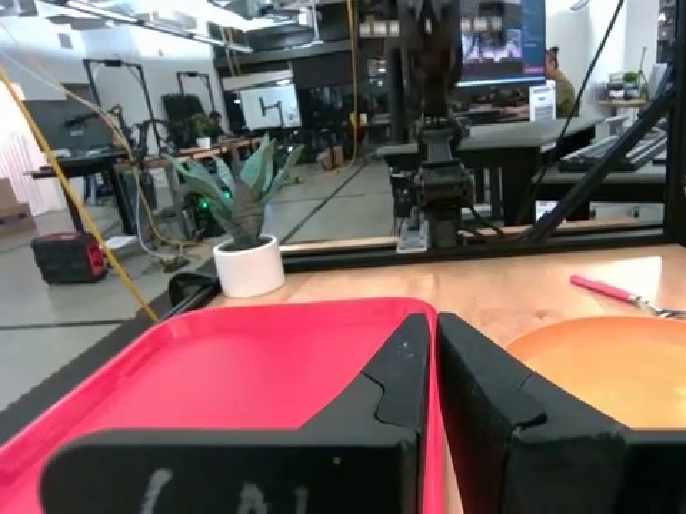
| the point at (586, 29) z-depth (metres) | 4.06 |
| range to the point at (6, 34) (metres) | 4.92 |
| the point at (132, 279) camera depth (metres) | 3.86 |
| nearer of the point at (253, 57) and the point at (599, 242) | point at (599, 242) |
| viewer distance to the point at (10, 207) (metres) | 5.54 |
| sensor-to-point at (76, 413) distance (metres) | 0.47 |
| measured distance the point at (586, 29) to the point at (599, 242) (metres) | 4.39 |
